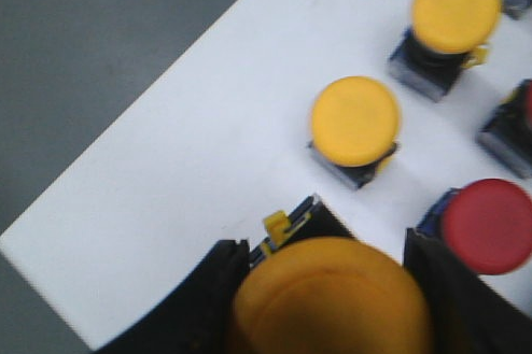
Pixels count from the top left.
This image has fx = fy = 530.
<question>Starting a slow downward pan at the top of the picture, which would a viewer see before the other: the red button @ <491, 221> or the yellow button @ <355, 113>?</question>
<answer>The yellow button</answer>
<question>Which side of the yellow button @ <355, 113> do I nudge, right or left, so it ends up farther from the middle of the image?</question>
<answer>Left</answer>
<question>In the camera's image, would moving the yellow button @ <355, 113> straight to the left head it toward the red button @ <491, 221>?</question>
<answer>No</answer>
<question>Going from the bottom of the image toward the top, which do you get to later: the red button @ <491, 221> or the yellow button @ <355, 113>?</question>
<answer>The yellow button</answer>
